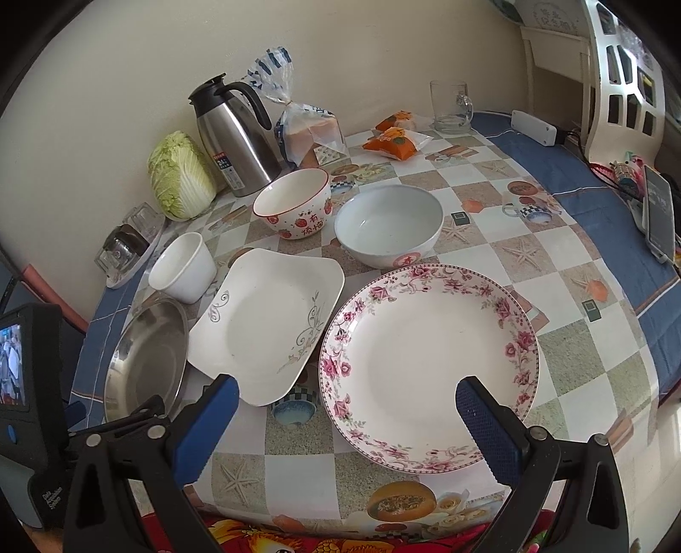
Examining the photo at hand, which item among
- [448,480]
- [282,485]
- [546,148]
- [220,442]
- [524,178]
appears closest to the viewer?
[448,480]

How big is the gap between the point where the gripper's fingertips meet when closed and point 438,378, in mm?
106

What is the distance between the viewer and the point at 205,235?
45.8 centimetres

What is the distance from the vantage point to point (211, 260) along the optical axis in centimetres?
35.9

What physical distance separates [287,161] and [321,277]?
32.3 centimetres

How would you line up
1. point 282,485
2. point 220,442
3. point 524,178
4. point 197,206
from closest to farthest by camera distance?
point 282,485
point 220,442
point 524,178
point 197,206

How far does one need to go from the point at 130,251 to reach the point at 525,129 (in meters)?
0.991

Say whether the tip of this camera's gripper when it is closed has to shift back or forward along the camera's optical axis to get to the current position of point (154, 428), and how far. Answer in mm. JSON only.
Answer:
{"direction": "back", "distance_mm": 68}

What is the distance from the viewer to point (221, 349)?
0.275m

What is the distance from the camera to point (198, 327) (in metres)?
0.283

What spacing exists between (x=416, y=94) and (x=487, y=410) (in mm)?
669

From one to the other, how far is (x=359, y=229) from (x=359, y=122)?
42.1 cm

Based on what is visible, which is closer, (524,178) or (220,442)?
(220,442)

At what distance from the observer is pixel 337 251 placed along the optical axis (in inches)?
12.59

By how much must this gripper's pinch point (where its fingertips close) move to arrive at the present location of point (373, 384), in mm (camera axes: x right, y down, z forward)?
(22, 35, 83)

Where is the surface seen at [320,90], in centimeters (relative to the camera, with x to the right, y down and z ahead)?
(-5.6, -47.6, 45.2)

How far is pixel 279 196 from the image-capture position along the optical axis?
0.372 metres

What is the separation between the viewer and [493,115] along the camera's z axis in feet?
1.451

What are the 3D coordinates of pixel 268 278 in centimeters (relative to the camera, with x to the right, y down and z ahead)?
(-9.4, -2.7, 31.3)

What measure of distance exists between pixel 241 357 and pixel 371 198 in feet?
0.763

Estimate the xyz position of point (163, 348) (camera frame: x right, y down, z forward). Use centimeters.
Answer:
(-27.3, 7.3, 32.0)

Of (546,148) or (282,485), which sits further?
(546,148)

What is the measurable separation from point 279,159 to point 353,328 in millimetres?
502

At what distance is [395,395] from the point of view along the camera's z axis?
0.659 ft

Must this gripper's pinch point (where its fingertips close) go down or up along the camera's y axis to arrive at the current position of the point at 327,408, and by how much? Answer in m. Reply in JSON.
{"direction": "down", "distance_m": 0.046}

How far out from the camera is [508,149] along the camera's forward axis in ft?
1.171

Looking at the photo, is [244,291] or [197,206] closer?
[244,291]
